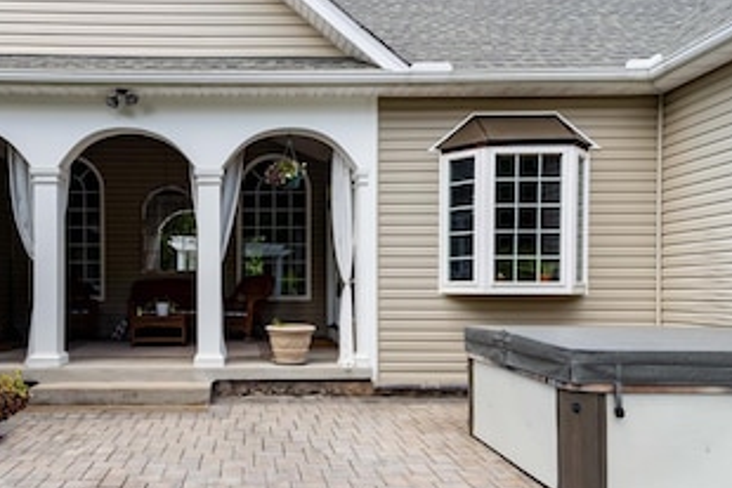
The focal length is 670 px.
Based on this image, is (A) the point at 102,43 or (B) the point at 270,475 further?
(A) the point at 102,43

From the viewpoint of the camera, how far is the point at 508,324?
275 inches

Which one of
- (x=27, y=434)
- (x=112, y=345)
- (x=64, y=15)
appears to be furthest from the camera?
(x=112, y=345)

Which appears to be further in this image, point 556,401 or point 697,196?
point 697,196

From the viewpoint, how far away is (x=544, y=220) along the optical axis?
6.86 meters

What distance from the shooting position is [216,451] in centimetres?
458

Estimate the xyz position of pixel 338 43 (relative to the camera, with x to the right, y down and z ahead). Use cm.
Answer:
(-33, -203, 704)

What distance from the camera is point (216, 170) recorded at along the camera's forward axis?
664 centimetres

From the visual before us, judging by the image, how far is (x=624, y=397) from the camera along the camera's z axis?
386 centimetres

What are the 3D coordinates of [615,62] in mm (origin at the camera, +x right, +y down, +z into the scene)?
(2348, -1743, 7155)

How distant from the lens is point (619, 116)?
7327mm

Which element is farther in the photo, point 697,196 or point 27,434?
point 697,196

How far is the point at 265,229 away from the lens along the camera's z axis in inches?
391

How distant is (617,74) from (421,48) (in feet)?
6.13

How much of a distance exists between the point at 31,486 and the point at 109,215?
6.56 meters

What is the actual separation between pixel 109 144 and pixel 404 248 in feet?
17.2

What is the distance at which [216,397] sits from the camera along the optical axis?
632cm

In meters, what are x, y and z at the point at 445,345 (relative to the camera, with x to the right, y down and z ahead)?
(0.75, 1.05, 6.92)

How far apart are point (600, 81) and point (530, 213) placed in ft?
4.64

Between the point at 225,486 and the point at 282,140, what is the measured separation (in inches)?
236

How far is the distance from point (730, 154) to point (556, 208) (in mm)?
1431

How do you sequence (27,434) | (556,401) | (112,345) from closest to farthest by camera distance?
1. (556,401)
2. (27,434)
3. (112,345)

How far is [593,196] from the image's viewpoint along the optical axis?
285 inches
